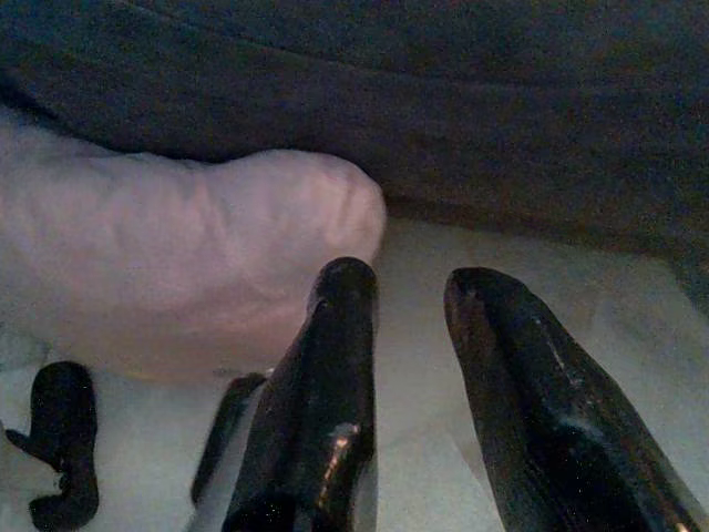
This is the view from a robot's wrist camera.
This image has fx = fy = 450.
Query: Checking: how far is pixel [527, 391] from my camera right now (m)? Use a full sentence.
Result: Along the camera's viewing axis, pixel [527, 391] is 0.061 metres out.
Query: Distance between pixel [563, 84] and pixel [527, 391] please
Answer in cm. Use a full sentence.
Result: A string stretched from pixel [563, 84] to pixel [527, 391] would measure 23.0 centimetres.
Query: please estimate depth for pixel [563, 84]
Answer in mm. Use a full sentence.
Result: The range from the camera to pixel [563, 84] is 239 millimetres.
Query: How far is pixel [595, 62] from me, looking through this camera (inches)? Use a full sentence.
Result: Pixel [595, 62] appears at a camera distance of 9.1 inches.
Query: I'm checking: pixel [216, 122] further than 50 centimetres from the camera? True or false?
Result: False.
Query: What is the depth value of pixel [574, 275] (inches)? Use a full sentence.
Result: In camera coordinates, pixel [574, 275] has a depth of 25.6 inches.
